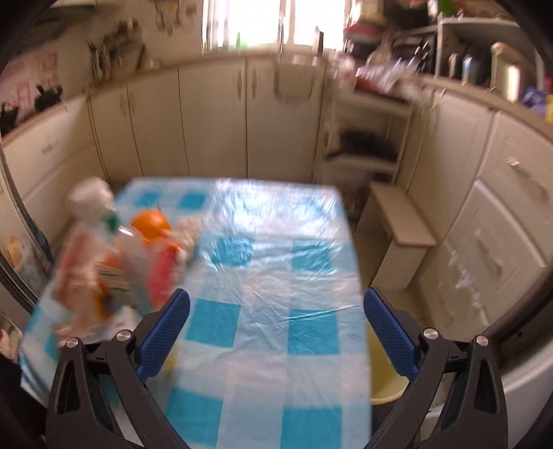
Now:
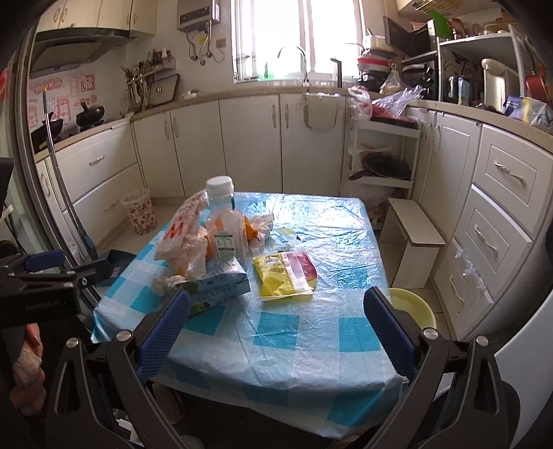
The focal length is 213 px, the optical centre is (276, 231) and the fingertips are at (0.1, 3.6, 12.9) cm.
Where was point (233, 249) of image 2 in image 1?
[129, 290]
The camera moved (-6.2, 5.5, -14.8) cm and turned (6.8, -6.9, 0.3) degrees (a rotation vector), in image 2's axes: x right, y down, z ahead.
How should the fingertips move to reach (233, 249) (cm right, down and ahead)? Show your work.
In image 1: (129, 290)
Lens distortion: too large to triangulate
Estimated depth ≈ 33.5 cm
Right of the camera ≈ -6.9 cm
Down from the camera ≈ 2.9 cm
From the fingertips = (right, down, depth) − fingertips = (-6.9, 2.9, 33.5) − (0.1, 3.6, 12.9) = (-7.0, -0.7, 20.6) cm
Between the fingers? no
